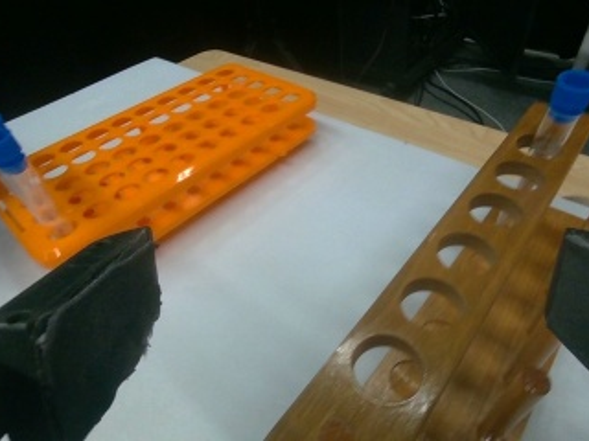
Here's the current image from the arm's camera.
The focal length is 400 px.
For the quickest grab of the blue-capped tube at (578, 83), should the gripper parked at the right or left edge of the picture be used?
Right
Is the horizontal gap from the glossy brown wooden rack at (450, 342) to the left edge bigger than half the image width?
Yes
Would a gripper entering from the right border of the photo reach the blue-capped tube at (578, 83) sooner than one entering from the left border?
Yes
